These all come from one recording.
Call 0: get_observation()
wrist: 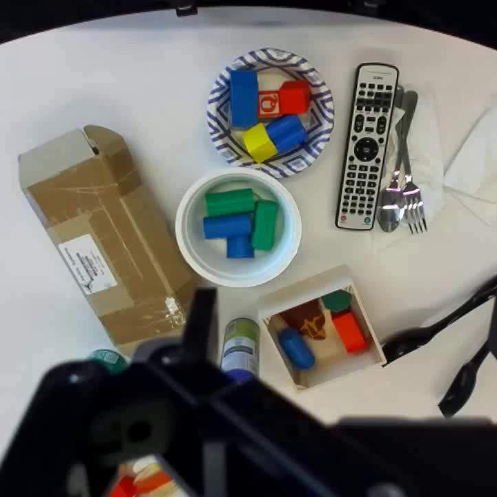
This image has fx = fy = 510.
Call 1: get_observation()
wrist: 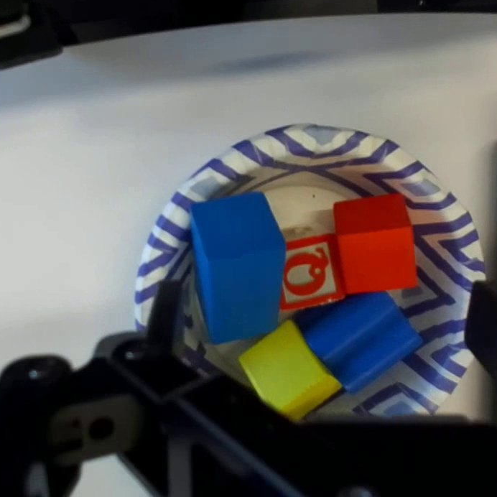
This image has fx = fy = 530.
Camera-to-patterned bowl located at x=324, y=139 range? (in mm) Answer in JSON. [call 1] {"value_mm": 225}
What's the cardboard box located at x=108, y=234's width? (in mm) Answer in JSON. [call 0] {"value_mm": 137}
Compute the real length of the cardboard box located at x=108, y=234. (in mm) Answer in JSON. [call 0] {"value_mm": 272}
